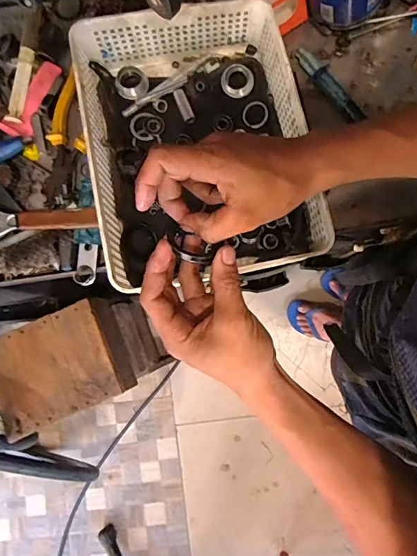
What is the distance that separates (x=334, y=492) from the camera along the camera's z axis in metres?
0.355

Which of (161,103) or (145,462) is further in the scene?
(145,462)

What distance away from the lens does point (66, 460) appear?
56.86 inches

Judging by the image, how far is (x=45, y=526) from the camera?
58.68 inches

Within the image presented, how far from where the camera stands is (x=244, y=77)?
1.741ft

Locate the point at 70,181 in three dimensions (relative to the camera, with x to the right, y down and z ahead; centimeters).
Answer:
(-18.7, -13.4, 56.6)

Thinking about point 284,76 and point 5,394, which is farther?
point 5,394

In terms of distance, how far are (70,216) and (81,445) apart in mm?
1134

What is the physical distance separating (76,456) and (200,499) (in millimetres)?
433

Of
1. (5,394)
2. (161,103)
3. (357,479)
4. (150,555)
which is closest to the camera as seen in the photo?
(357,479)

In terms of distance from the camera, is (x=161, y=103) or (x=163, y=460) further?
(x=163, y=460)

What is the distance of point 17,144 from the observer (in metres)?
0.567

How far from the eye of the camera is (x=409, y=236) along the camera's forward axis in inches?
20.59

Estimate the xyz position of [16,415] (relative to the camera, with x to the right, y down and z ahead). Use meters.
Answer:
(-0.472, 0.332, 1.093)

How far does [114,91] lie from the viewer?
53.0 cm

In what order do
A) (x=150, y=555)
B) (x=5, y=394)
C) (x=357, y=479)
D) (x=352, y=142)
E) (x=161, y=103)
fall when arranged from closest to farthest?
(x=352, y=142) < (x=357, y=479) < (x=161, y=103) < (x=5, y=394) < (x=150, y=555)

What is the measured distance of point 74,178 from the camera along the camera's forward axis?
0.570m

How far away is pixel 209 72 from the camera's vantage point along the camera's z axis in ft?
1.790

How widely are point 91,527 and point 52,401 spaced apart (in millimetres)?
647

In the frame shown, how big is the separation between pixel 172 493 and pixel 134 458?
0.550 ft

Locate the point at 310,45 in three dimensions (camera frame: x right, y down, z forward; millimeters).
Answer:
(146, -335, 552)

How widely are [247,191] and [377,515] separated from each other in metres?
0.283

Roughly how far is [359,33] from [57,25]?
43.6 cm
